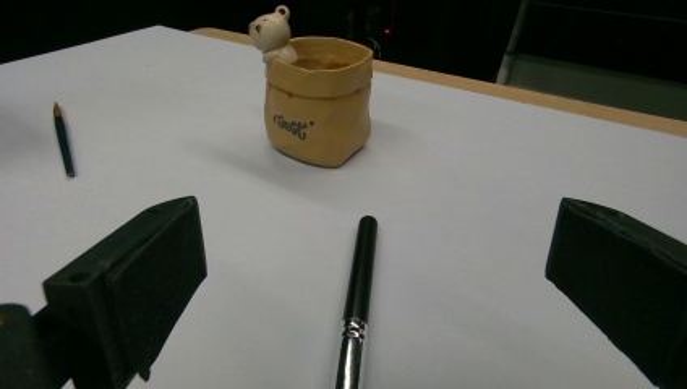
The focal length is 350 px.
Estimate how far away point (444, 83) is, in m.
0.460
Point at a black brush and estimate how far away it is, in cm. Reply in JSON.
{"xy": [362, 281], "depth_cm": 17.5}
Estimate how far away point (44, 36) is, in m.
0.970
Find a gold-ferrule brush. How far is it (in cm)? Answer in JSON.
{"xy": [64, 141], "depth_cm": 29.4}
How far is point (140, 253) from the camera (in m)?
0.063
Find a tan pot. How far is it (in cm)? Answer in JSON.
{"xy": [320, 106], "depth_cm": 23.9}
